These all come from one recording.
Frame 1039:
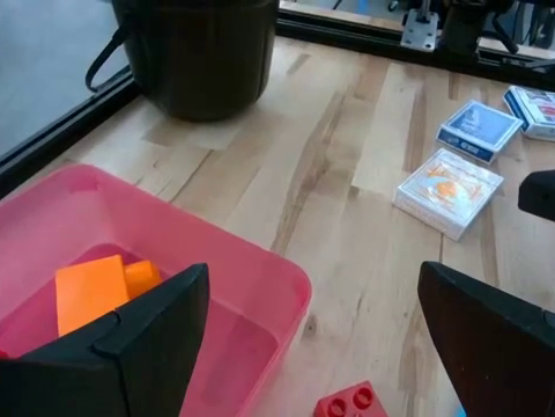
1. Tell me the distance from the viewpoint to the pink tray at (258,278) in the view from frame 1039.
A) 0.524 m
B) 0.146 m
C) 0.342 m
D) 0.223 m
D
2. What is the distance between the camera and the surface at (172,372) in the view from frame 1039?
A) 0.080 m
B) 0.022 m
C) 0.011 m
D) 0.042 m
A
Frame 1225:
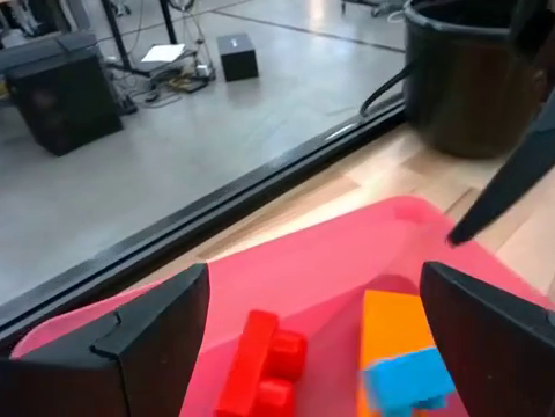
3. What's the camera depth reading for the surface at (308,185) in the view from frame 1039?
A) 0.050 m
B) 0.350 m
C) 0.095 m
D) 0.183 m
B
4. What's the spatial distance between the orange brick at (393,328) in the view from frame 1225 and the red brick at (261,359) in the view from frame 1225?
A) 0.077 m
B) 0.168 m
A
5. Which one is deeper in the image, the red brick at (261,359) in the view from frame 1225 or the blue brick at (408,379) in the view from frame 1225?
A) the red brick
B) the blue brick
A
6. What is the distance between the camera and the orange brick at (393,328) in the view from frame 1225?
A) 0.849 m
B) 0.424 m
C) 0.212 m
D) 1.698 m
C
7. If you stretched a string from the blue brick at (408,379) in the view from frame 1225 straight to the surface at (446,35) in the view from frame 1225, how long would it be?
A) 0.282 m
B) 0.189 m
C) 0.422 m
A
